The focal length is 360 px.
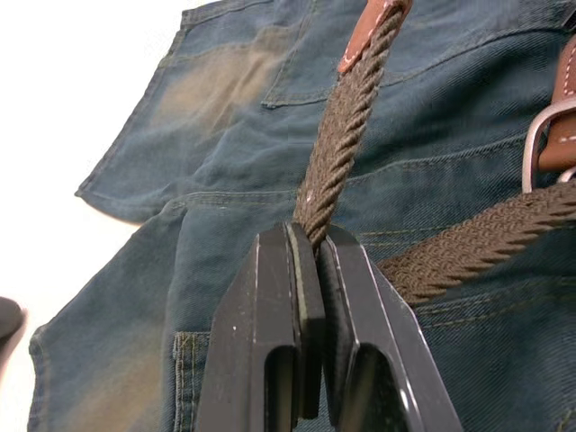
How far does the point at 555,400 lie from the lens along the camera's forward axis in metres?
0.116

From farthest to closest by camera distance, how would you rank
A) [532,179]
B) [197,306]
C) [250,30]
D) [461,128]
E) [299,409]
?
[250,30] > [197,306] > [461,128] > [532,179] > [299,409]

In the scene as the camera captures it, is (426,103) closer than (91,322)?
Yes

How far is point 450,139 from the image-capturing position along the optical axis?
0.598ft

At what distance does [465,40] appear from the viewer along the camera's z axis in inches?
8.34

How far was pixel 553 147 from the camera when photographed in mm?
129

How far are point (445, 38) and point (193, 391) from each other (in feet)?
0.866

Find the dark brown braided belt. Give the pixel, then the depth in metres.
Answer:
(346, 126), 0.088 metres

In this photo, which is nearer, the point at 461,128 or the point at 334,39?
the point at 461,128

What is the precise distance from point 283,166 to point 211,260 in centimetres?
7.8

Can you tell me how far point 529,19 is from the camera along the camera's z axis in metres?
0.188

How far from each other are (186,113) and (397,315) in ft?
1.252

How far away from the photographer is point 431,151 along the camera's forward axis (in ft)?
0.606

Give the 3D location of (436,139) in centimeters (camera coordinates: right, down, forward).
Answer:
(8.0, -4.0, 18.6)

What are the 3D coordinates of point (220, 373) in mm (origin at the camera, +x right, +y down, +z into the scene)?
(-10, 25, 57)

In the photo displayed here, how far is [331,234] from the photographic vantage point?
3.23 inches

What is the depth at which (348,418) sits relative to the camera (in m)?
0.064

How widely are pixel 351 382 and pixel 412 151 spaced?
0.155 metres
